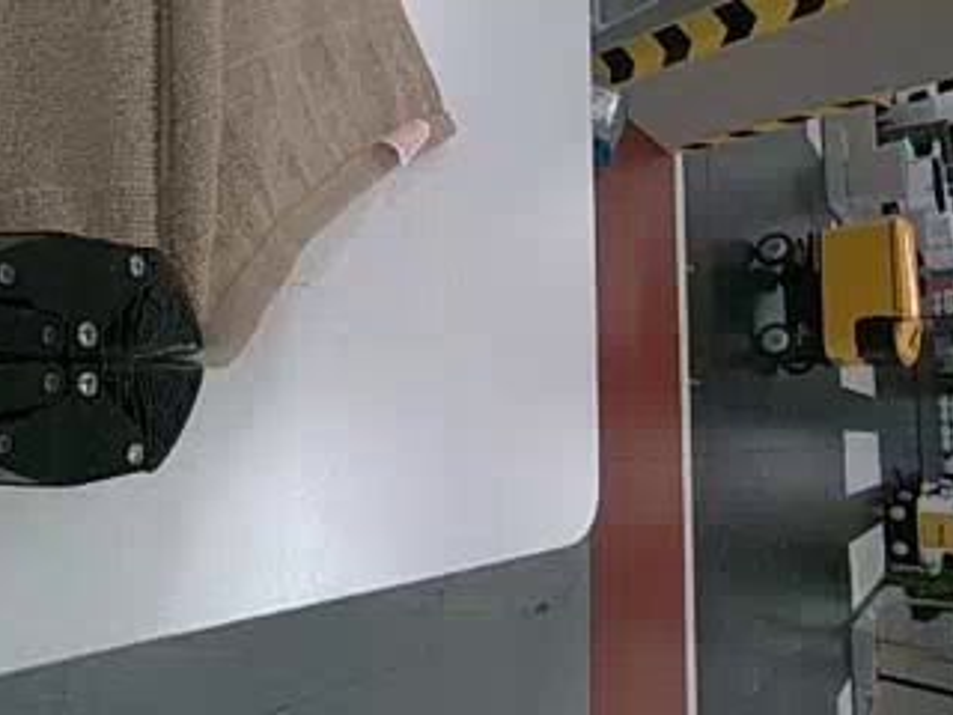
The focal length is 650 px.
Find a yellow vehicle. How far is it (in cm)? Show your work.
Position in the image: (841, 305)
Edge pixels: (833, 231), (840, 361)
Apparent size = sqrt((840 - 833)^2 + (361 - 231)^2) = 130 px
Actual size ≈ 71.0 cm
Distance from the camera = focal length * actual size / apparent size = 650 * 71.0 / 130 = 355.0 cm
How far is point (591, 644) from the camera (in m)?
2.080
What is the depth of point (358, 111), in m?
0.301
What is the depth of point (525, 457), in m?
0.398
